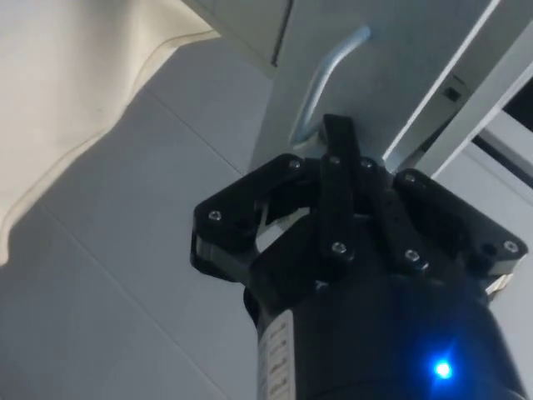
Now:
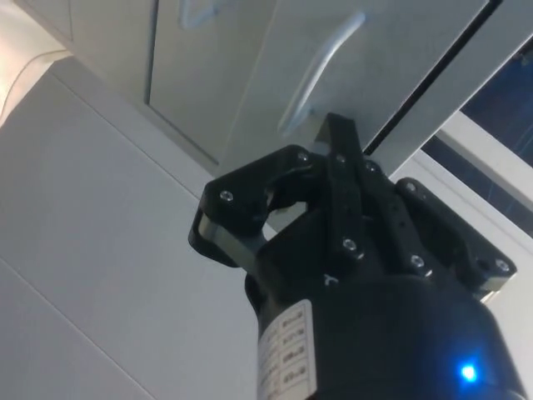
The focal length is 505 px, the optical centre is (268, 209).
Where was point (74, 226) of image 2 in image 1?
[158, 226]
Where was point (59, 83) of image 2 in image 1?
[151, 97]
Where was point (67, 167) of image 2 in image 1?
[154, 172]
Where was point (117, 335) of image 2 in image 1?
[193, 331]
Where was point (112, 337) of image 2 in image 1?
[188, 333]
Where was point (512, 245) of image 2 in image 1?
out of view
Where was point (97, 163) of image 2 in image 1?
[181, 169]
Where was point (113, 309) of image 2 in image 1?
[190, 306]
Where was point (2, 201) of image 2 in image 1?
[96, 201]
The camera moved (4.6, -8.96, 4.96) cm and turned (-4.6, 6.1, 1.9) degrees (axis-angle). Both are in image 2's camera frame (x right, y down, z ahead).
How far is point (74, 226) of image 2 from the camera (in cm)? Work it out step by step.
In image 1: (158, 226)
Lens distortion: small
With the camera's turn undone = (158, 226) rotated by (4.6, -6.1, -1.9) degrees = (100, 190)
Disparity in y = 190 - 226 = -36 px
Pixels from centre = 190 - 209 = -19 px
Depth = (focal length * move down - pixels from centre * move ahead) / disparity = (505 * (-8.96) - (-19) * 4.96) / (-36) = (-4524.8 - (-94.24)) / (-36) = -4430.56 / (-36) = 123.1 cm
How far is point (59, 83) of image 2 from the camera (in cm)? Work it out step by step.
In image 1: (151, 97)
Lens distortion: small
With the camera's turn undone = (151, 97) rotated by (4.6, -6.1, -1.9) degrees = (85, 54)
Disparity in y = 54 - 83 = -29 px
Pixels from centre = 54 - 209 = -155 px
Depth = (focal length * move down - pixels from centre * move ahead) / disparity = (505 * (-8.96) - (-155) * 4.96) / (-29) = (-4524.8 - (-768.8)) / (-29) = -3756 / (-29) = 129.5 cm
